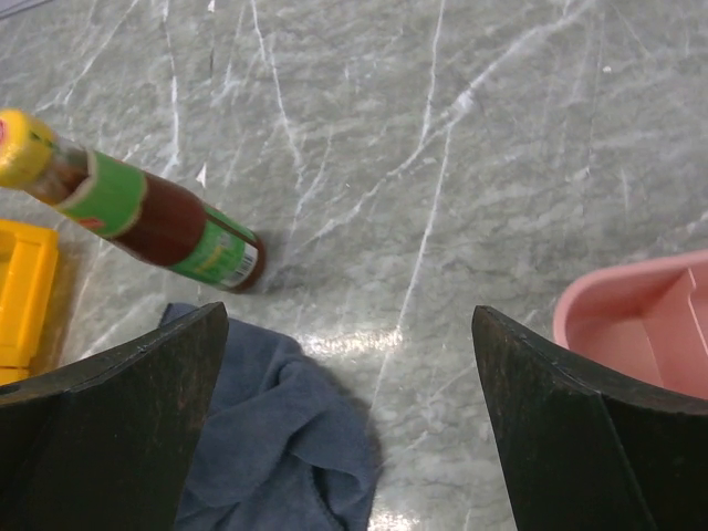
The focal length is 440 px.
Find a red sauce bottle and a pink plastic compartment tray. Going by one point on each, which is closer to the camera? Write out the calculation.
Red sauce bottle: at (138, 210), depth ≈ 22.9 cm
Pink plastic compartment tray: at (635, 318), depth ≈ 26.0 cm
Depths: 22.9 < 26.0
Closer to the camera: red sauce bottle
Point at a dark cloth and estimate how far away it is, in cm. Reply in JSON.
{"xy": [283, 464], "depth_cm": 28.3}
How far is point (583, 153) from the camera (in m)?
0.299
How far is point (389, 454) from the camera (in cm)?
28.3
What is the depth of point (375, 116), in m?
0.354
